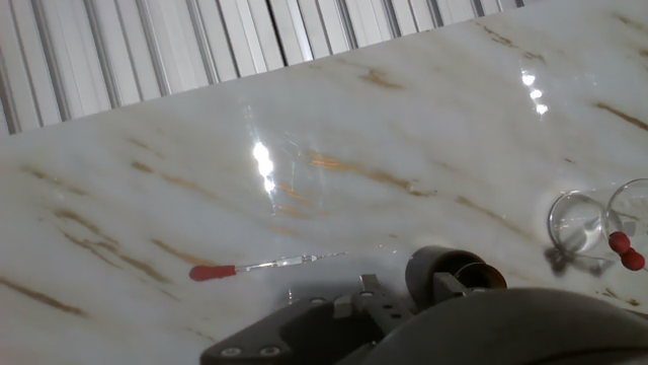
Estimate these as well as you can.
**does the dropper at pixel <218, 271> exceed 80 cm in distance from the camera**
No.

**How far from the camera would you say the point at <467, 172> is?**
About 45.0 cm.

**How far does the camera sit from the point at <353, 144>?**
About 44.0 cm.

**Work out how far the point at <128, 267> is from the camera's viewpoint.**
About 41.0 cm.

**Is the point at <220, 316> out past 22 cm from the camera?**
Yes.

**how far the point at <568, 135> from the dropper at pixel <218, 271>**
About 36.9 cm.

